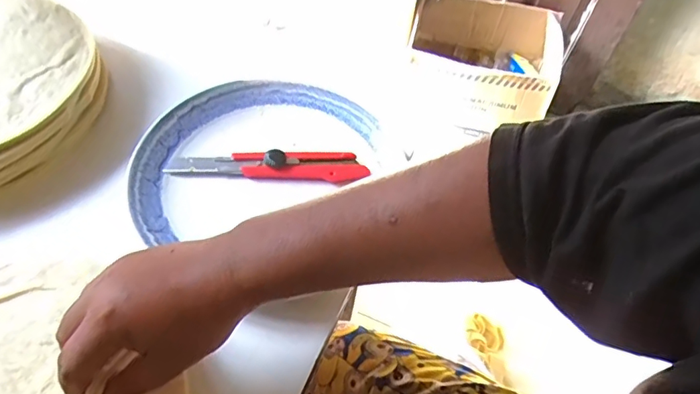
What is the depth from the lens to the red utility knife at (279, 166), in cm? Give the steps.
Edge pixels: (170, 162), (370, 170)
Real size parallel to the image plane ≈ 20.1 cm
Size in the image = √((370 − 170)² + (170 − 162)²) = 200 px
Focal length ≈ 520 px
Depth = focal length × real size ÷ size in the image = 520 × 20.1 ÷ 200 = 52.3 cm
